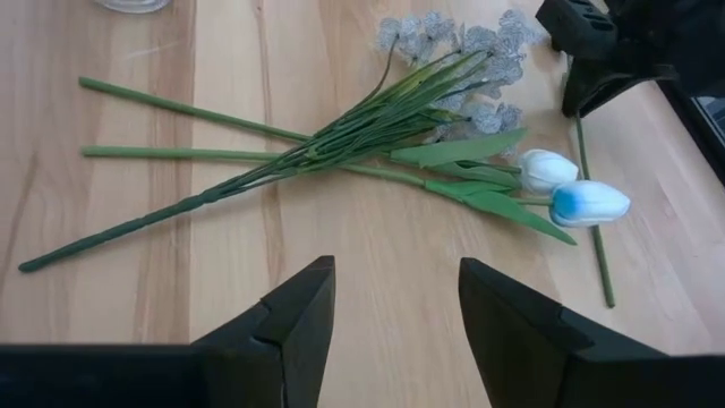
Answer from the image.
Query: How far do you reckon the surface at (108,355) is from the surface at (91,151)?
A. 20 centimetres B. 43 centimetres C. 29 centimetres D. 64 centimetres
Result: A
Query: Range to the surface at (259,158)?
A. 10 centimetres B. 22 centimetres C. 6 centimetres D. 14 centimetres
Result: B
Query: Please report the distance between the lens and the surface at (670,290).
A. 55 centimetres B. 30 centimetres
Result: B
